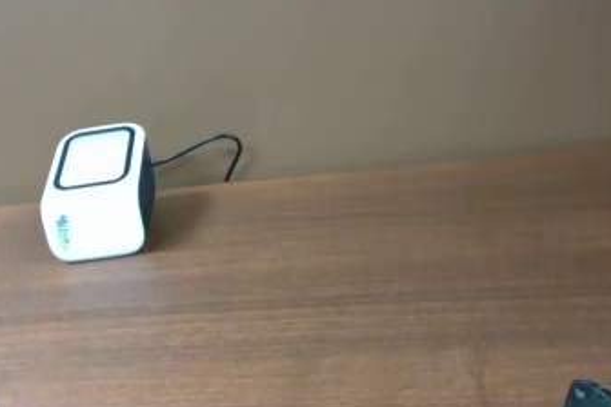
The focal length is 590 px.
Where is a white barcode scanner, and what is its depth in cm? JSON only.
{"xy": [102, 184], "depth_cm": 52.3}
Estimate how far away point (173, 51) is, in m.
0.606
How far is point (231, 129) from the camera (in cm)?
63.7
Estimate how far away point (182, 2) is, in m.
0.583
